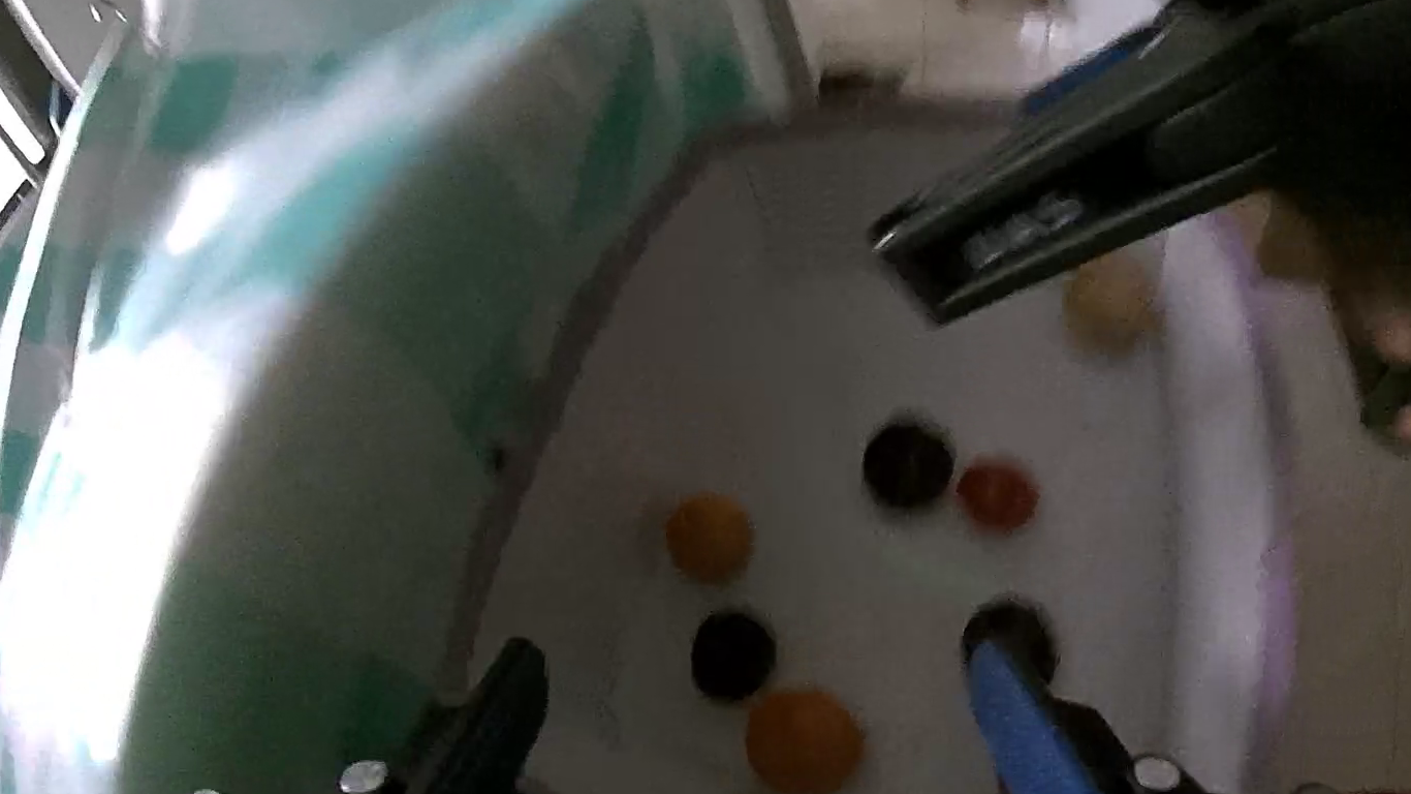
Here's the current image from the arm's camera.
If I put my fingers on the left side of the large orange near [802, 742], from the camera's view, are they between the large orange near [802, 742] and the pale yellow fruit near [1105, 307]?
No
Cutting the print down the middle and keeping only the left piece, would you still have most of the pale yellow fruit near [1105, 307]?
No
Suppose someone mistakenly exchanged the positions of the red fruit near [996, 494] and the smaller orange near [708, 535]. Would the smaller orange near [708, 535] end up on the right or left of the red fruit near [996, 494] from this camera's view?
Right
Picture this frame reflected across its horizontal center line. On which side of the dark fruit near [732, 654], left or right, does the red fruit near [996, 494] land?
Right
